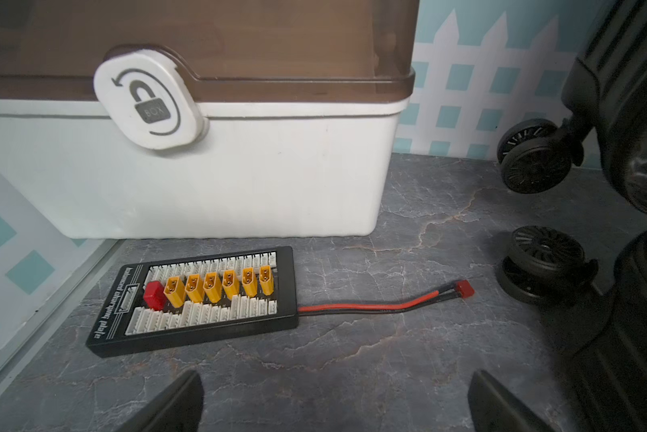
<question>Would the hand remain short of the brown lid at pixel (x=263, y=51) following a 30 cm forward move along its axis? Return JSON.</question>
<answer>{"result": false}</answer>
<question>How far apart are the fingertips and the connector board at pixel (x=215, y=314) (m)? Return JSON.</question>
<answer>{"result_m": 0.131}</answer>
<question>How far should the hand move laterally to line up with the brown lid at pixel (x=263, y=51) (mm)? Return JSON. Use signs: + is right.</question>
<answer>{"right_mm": -39}</answer>
